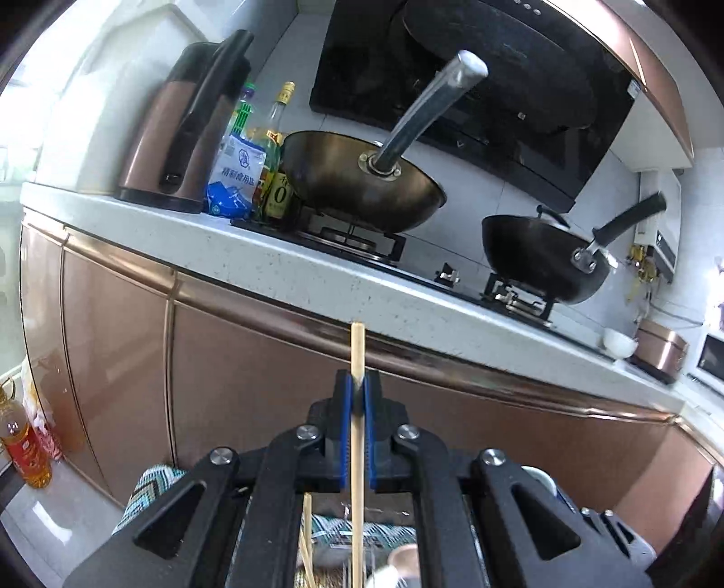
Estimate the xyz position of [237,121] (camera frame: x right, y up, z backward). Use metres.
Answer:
(-0.223, 0.336, -0.397)

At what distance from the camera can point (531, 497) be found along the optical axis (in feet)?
0.15

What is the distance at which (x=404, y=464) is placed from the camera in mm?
69

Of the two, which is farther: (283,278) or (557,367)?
(557,367)

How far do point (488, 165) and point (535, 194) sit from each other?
0.19 metres

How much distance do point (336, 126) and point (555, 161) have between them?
0.68 m

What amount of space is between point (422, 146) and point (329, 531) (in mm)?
930

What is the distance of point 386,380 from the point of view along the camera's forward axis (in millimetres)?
259

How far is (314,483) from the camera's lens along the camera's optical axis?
0.212 ft

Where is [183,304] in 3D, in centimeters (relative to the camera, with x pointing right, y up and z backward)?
(-17.7, 0.0, -24.3)

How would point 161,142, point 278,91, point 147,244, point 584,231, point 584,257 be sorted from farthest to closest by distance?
point 584,231, point 278,91, point 584,257, point 161,142, point 147,244

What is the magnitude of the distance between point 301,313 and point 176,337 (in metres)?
0.15

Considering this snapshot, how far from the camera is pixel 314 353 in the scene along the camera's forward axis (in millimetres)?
253

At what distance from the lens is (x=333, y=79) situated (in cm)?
57.9

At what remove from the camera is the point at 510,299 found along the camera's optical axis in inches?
21.74

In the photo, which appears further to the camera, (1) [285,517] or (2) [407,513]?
(2) [407,513]

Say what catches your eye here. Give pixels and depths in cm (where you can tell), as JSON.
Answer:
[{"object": "teal-and-white zigzag woven mat", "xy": [149, 489]}, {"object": "black handle", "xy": [632, 217]}, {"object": "steel handle", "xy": [425, 110], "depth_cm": 22.6}, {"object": "single pale wooden chopstick", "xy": [357, 358], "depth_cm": 12.4}, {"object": "speckled white table", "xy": [253, 267], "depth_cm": 22.8}]

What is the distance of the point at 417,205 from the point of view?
1.441 feet
